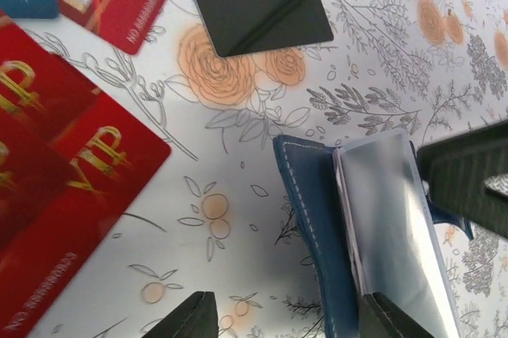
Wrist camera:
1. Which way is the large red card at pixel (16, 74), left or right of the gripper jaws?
left
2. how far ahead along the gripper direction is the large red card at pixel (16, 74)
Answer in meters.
0.043 meters
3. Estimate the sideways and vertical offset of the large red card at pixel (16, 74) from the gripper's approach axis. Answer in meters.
left by 0.091 meters, up by 0.058 meters
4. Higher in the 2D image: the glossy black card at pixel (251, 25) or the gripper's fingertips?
the glossy black card at pixel (251, 25)
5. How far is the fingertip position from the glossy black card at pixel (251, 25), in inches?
5.5 inches
